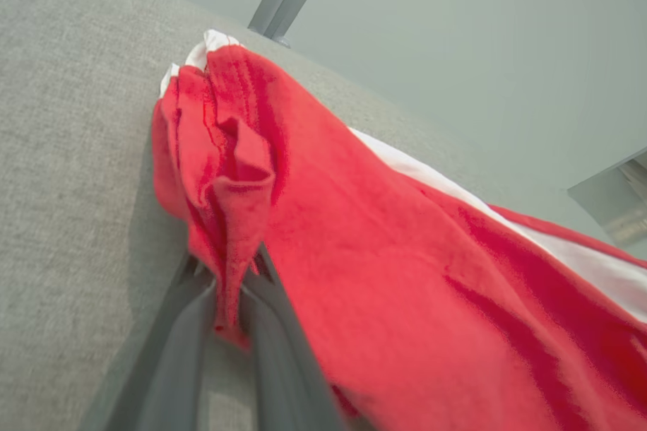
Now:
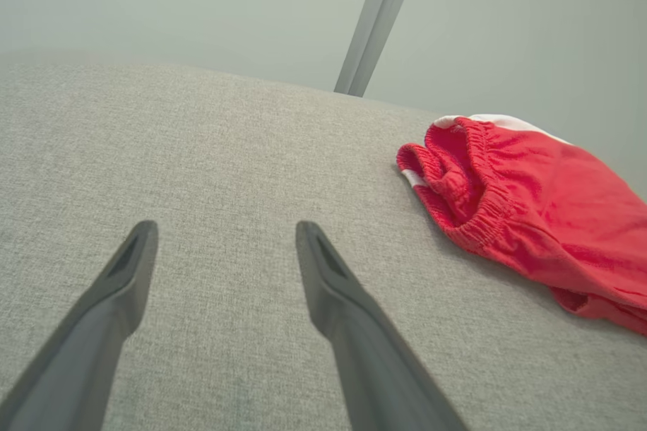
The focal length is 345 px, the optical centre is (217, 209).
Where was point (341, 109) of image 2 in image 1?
hidden
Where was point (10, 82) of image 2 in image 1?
out of view
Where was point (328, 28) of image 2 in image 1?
out of view
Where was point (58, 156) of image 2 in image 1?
out of view
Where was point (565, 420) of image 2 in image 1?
out of view
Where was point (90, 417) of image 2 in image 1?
on the gripper
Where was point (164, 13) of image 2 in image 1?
out of view
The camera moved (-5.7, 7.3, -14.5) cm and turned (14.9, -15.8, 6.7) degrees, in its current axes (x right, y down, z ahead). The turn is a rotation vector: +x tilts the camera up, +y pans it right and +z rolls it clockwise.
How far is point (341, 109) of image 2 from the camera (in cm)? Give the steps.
In image 1: hidden, so can't triangulate
Depth ≈ 37.7 cm
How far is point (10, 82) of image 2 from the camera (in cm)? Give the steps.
In image 1: out of view, so can't triangulate
Depth ≈ 33.4 cm
